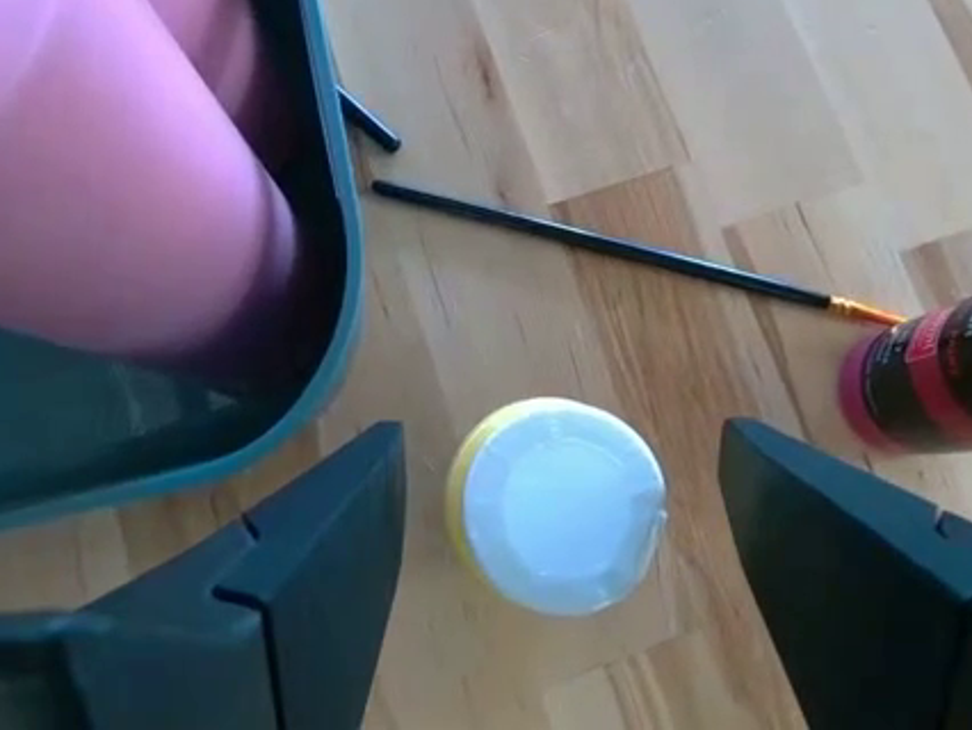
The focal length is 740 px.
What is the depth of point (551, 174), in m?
0.21
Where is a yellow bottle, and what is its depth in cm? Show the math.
Position in the image: (560, 505)
Opposite edges: (521, 604), (588, 405)
Size in the image = sqrt((588 - 521)**2 + (604 - 405)**2) = 210 px
Real size ~ 2.6 cm
Distance = focal length * real size / size in the image = 740 * 2.6 / 210 = 9.2 cm
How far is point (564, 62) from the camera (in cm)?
21.7
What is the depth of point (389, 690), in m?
0.18
